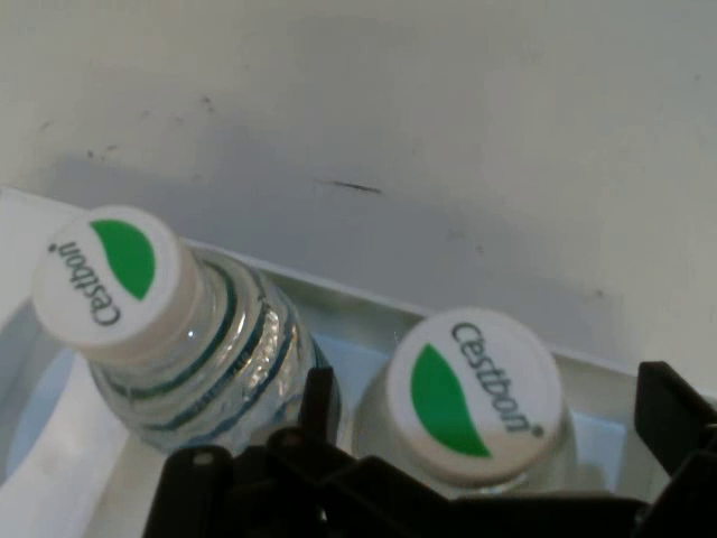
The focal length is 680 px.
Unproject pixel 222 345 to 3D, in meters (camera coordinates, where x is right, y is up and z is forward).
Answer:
(-0.033, -0.019, 0.165)

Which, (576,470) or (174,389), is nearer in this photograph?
(174,389)

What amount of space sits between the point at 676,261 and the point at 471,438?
24.4cm

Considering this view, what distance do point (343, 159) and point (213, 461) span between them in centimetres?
27.0

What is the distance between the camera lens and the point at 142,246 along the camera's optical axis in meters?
0.14

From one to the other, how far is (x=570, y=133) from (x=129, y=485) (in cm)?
27.2

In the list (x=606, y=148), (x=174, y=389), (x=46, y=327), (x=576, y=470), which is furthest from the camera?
(x=606, y=148)

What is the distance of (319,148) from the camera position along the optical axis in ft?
1.24

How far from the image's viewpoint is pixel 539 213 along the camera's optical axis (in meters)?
0.35

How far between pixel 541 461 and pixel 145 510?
204 mm

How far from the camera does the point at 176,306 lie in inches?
5.57

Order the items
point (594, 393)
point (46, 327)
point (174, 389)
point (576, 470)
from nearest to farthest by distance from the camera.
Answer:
point (46, 327)
point (174, 389)
point (594, 393)
point (576, 470)

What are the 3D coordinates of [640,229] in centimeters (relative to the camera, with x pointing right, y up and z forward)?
(13.8, 1.9, 33.6)

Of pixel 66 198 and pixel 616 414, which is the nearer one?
pixel 616 414

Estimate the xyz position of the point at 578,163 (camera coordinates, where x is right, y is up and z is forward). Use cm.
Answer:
(11.4, 5.5, 35.4)

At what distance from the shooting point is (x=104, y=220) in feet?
0.48

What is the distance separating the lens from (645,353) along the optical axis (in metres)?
0.31

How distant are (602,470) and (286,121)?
9.57 inches

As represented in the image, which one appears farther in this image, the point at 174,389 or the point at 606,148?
the point at 606,148

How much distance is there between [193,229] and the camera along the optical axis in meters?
0.37

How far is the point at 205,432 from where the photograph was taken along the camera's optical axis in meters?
0.19

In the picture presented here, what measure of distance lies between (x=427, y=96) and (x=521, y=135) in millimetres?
57

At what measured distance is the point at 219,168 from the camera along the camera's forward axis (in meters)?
0.38
